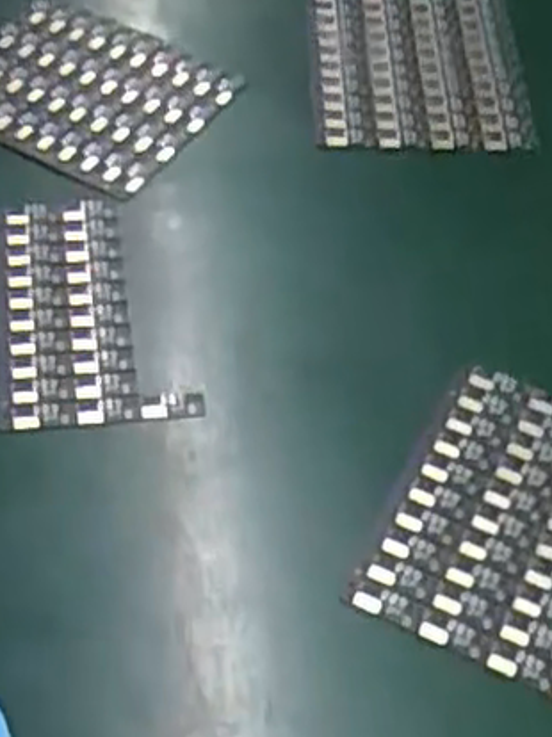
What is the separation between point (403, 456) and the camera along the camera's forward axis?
37.9cm

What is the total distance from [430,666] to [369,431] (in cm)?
7.7

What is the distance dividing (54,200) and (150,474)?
0.407 ft

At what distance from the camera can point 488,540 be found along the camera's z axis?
0.363 m

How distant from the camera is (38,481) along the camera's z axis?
14.43 inches

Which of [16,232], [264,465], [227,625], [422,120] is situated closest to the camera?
[227,625]

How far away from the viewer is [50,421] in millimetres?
385

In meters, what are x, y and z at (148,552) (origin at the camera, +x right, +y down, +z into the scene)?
(-0.036, 0.052, 0.351)

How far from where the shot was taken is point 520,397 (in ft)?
1.307

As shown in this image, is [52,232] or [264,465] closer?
[264,465]

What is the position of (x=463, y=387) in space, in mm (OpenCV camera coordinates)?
(59, 6, 398)

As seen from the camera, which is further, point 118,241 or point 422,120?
point 422,120

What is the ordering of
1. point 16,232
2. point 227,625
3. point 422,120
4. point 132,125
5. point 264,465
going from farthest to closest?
point 422,120
point 132,125
point 16,232
point 264,465
point 227,625

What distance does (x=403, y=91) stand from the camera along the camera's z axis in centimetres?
53.1

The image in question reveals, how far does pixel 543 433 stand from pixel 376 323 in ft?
0.211

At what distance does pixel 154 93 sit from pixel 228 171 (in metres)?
0.051

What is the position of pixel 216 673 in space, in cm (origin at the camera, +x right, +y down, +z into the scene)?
(-1.6, 8.1, 32.9)

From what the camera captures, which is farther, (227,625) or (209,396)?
(209,396)

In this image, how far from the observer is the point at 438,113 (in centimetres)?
54.1

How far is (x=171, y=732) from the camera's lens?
0.318 meters

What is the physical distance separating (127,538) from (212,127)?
19.0cm

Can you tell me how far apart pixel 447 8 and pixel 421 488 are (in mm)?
233

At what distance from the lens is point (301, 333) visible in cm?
41.2
